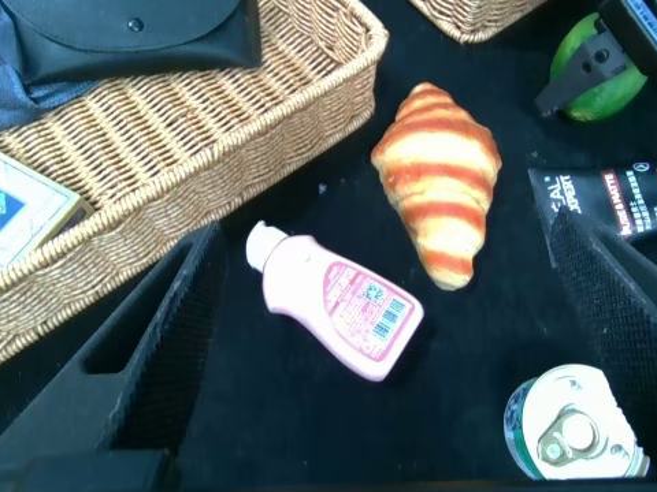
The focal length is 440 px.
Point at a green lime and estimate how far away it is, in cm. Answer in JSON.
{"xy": [605, 97], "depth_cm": 30.8}
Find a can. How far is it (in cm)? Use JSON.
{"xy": [570, 436], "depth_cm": 22.5}
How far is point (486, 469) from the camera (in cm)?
24.7
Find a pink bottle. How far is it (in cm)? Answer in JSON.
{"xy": [351, 306], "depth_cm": 24.9}
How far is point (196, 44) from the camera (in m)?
0.31
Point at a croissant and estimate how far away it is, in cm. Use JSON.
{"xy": [435, 159], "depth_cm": 27.3}
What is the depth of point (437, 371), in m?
0.27
